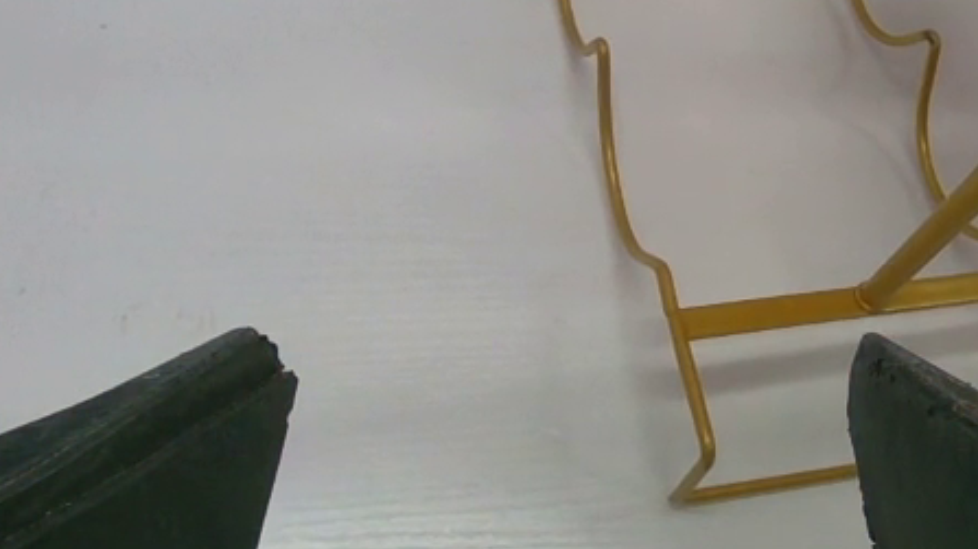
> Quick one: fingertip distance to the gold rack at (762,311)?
192 millimetres
